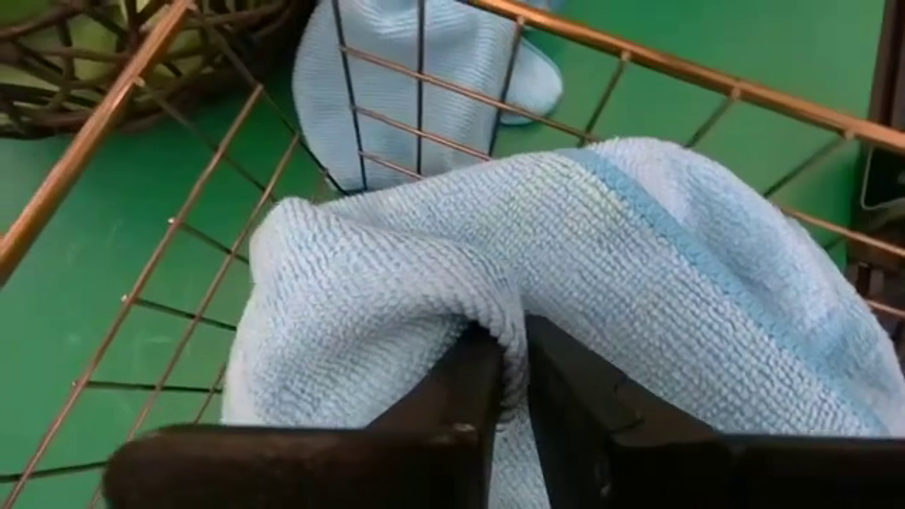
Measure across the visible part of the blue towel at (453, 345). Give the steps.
Real span: about 14.6 cm
Edges: (225, 388), (841, 274)
Span in pixels = sqrt((841 - 225)^2 + (388 - 274)^2) = 626 px
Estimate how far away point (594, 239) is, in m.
0.099
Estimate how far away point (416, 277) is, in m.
0.087
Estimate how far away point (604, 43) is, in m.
0.120
